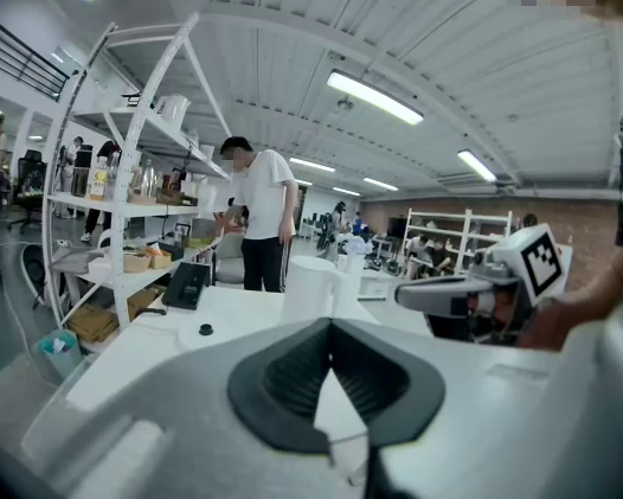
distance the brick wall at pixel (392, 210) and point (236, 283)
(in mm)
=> 5289 mm
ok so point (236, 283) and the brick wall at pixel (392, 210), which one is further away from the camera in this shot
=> The brick wall at pixel (392, 210)
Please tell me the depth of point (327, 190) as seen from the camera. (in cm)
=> 452.1 cm
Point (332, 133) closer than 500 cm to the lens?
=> Yep
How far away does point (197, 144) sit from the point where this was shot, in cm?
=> 103.0 cm
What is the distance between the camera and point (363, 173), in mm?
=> 4545 mm
